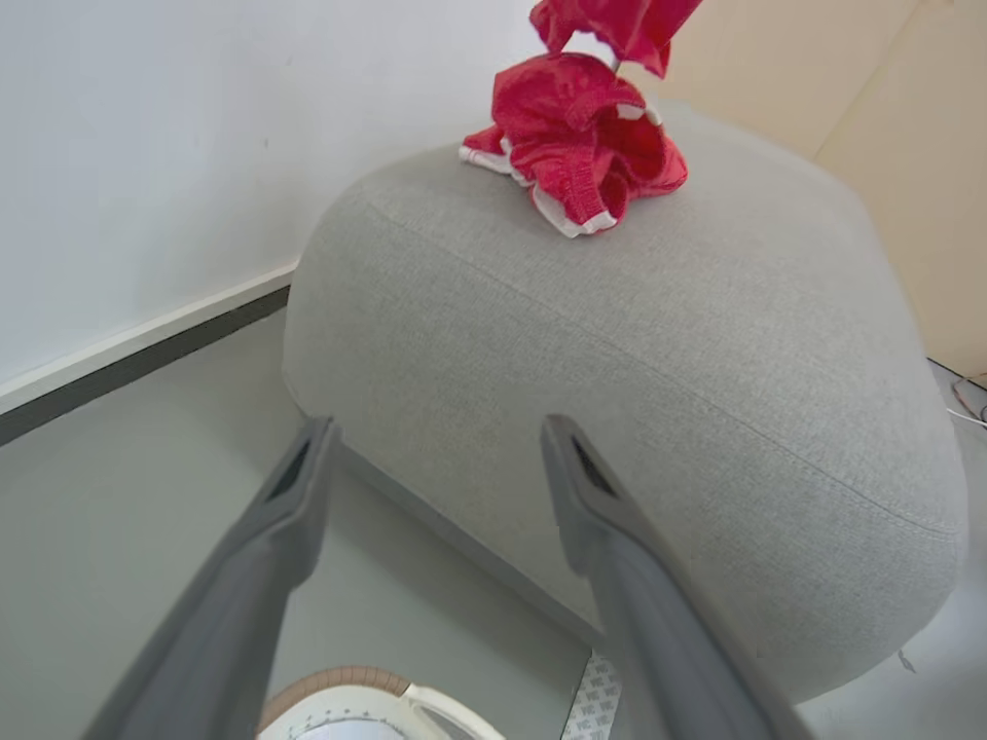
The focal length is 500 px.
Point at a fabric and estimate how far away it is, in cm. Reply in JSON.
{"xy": [713, 335], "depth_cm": 34.8}
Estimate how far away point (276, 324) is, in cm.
76.4
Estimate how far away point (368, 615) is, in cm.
49.5
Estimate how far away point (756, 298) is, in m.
0.380
